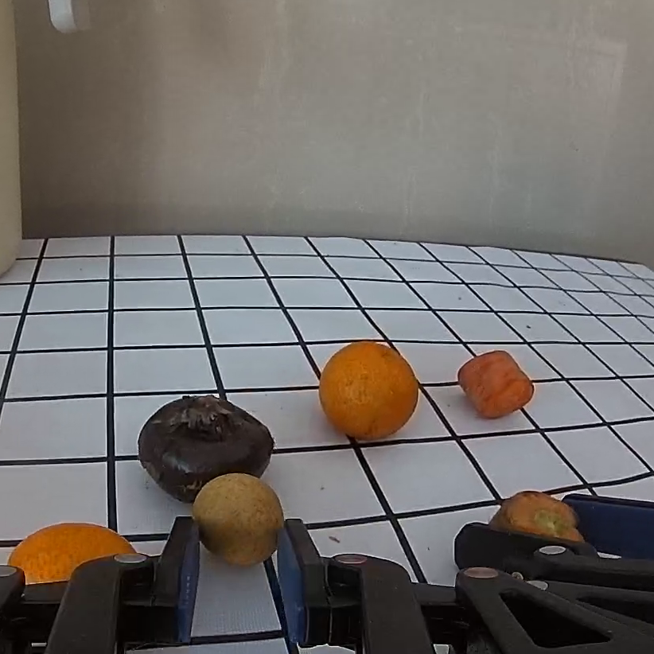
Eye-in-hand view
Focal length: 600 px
Suppose the small tan fruit near (237, 513) leans over sideways onto the small orange near (369, 391). Which side of the small tan fruit near (237, 513) should be propped, right or left, camera's view? Right
An instruction says 'move ___ from the dark brown fruit near (192, 441) to reach the small orange near (369, 391)' in the camera's view. Which word would make it wrong, left or right? Left
